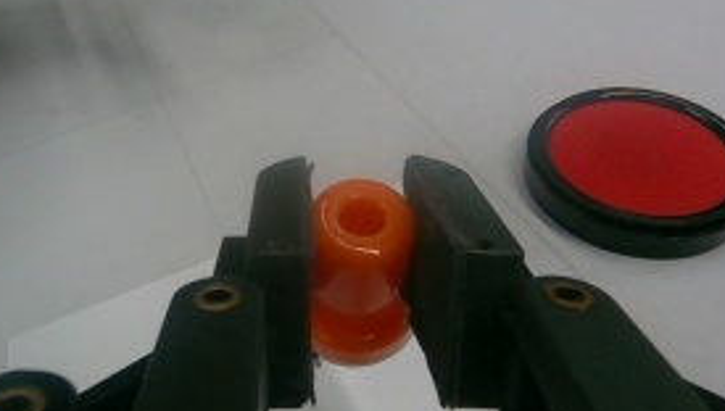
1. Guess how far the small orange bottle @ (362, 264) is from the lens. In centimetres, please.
8.7 centimetres
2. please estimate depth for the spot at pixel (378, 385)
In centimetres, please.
16.2 centimetres
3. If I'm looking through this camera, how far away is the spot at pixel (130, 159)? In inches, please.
9.1 inches
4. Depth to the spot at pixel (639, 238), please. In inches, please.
7.0 inches
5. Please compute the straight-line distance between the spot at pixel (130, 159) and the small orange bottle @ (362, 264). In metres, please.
0.175 metres
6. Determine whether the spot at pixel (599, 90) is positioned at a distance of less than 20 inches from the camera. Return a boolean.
true
